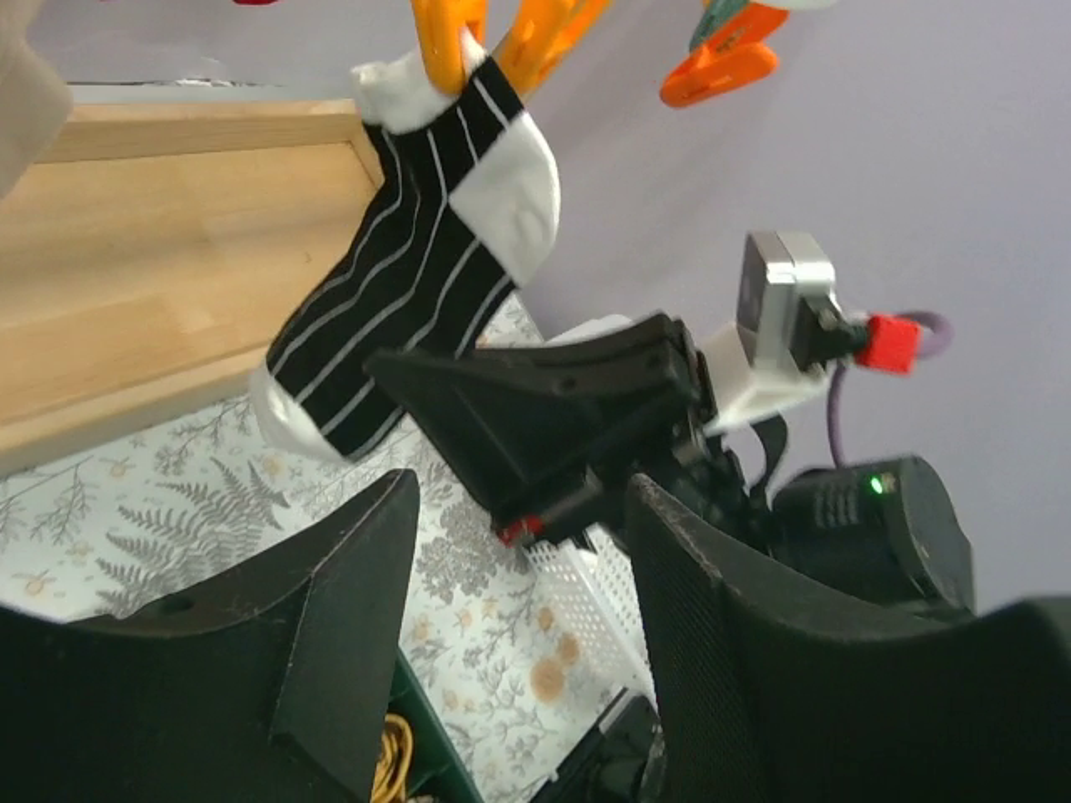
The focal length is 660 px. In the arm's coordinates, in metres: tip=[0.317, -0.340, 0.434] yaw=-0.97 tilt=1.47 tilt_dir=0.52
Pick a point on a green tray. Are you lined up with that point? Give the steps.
Green tray: at (437, 773)
Where the gripper would land, going straight down: (131, 694)
Gap right in the picture ≈ 0.191 m
Gap up in the picture ≈ -0.039 m
Picture right, in the arm's axes = (cos(yaw), sin(yaw)) = (cos(-0.97), sin(-0.97)) = (0.565, -0.825)
Picture up, in the arm's axes = (-sin(yaw), cos(yaw)) = (0.825, 0.565)
Move = gap right · picture right + gap up · picture up = 0.191 · (0.565, -0.825) + (-0.039) · (0.825, 0.565) = (0.076, -0.180) m
Target = tip + move = (0.317, -0.340) + (0.076, -0.180) = (0.393, -0.520) m
Distance to move = √(0.076² + (-0.180)²) = 0.195 m
Lined up (within 0.02 m)? 0.195 ≥ 0.02, so no
